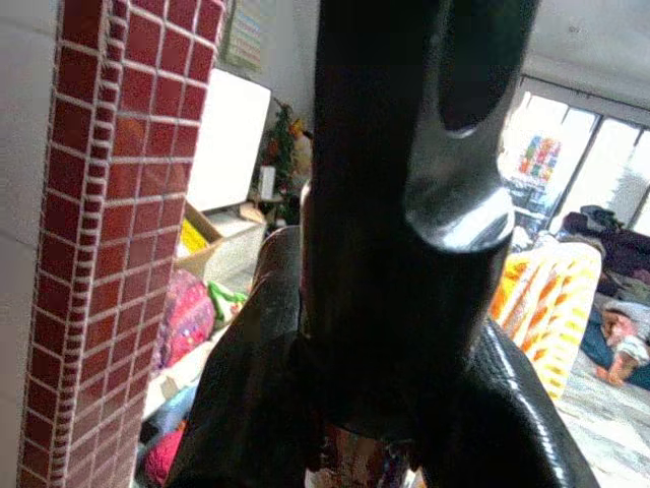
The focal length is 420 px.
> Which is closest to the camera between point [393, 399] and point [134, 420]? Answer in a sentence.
Between point [393, 399] and point [134, 420], the one more in the foreground is point [393, 399].
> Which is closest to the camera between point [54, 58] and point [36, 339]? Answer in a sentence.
Between point [54, 58] and point [36, 339], the one more in the foreground is point [54, 58].
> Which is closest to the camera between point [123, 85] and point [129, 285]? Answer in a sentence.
Between point [123, 85] and point [129, 285], the one more in the foreground is point [123, 85].
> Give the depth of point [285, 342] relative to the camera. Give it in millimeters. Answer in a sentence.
Measured from the camera, point [285, 342] is 63mm away.
